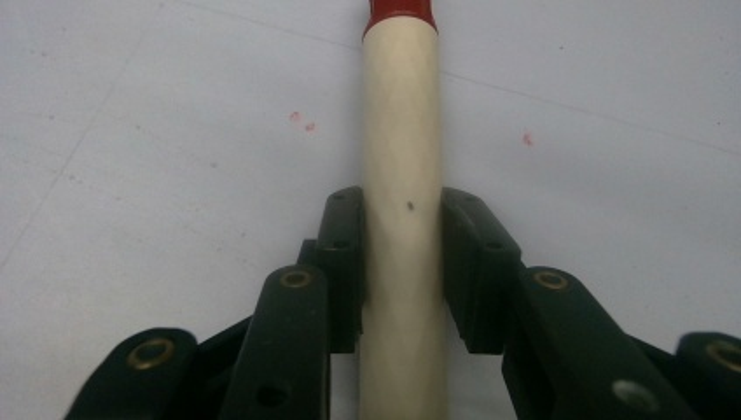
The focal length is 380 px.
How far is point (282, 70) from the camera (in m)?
0.130
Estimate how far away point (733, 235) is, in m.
0.121
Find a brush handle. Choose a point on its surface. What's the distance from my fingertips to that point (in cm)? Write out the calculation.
Where the fingertips would meet: at (399, 231), depth: about 11.2 cm
Brush handle: at (402, 132), depth: about 9.2 cm
Ahead = object depth - fingertip depth = 9.2 - 11.2 = -2.0 cm
Right of the fingertips: about -0.1 cm
Down from the fingertips: about -2.5 cm
Total distance = sqrt(ahead^2 + right^2 + down^2) = sqrt((-2.0)^2 + (-0.1)^2 + (-2.5)^2) = 3.2 cm
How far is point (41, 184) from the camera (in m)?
0.114
